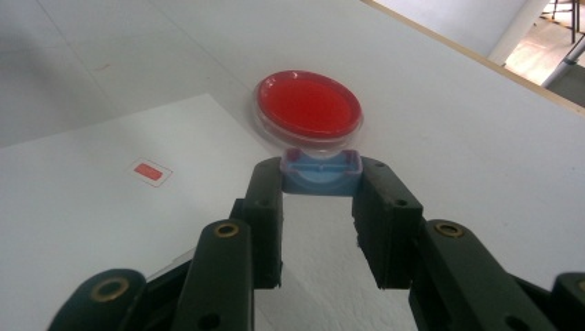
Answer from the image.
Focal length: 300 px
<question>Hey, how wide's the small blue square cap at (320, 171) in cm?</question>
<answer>About 1.0 centimetres.</answer>
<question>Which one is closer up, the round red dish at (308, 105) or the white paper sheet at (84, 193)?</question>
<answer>The white paper sheet.</answer>
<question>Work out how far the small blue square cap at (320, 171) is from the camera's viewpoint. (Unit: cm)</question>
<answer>About 8.3 centimetres.</answer>
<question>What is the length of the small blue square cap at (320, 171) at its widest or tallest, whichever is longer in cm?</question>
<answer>About 2.2 centimetres.</answer>
